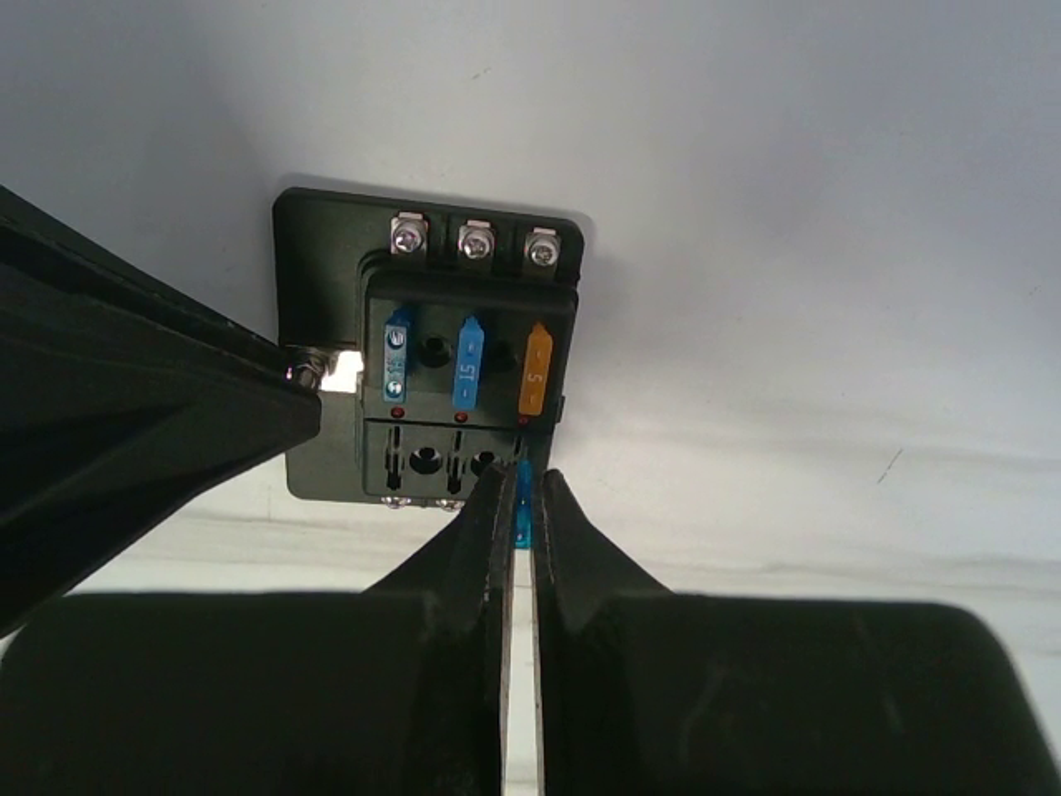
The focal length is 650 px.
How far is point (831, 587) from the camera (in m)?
0.230
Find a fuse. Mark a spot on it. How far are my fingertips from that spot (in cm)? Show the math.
Where the fingertips would meet: pixel (510, 481), depth: about 14.9 cm
Fuse: pixel (539, 344), depth: about 14.2 cm
Forward = object depth - fingertip depth = 14.2 - 14.9 = -0.7 cm
Right of the fingertips: about 0.7 cm
Down from the fingertips: about -3.1 cm
Straight-line distance = sqrt(forward^2 + right^2 + down^2) = sqrt((-0.7)^2 + 0.7^2 + (-3.1)^2) = 3.3 cm
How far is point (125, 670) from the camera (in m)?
0.031
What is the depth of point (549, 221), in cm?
15.5
